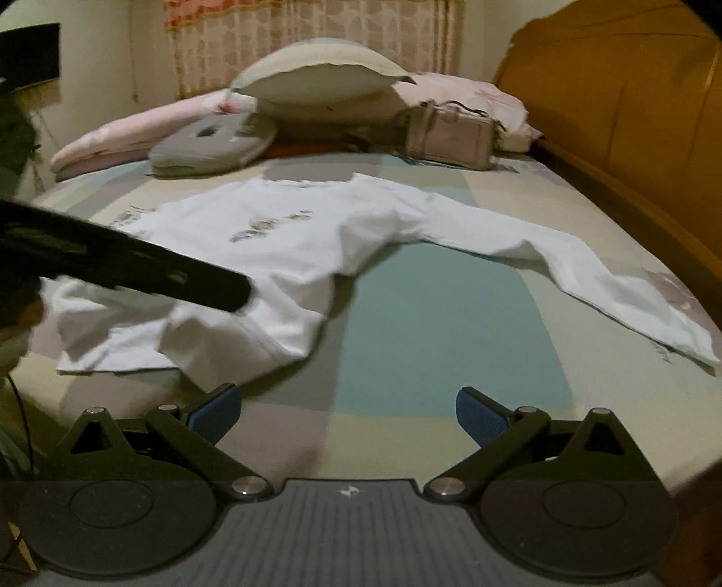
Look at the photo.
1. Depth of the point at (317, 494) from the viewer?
It's roughly 5.5 cm from the lens.
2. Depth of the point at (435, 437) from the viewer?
It's roughly 19.5 cm from the lens.
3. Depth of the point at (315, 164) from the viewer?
It's roughly 68.3 cm from the lens.
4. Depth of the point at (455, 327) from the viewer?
It's roughly 27.0 cm from the lens.
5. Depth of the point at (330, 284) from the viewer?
It's roughly 29.0 cm from the lens.
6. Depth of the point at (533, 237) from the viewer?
It's roughly 34.3 cm from the lens.
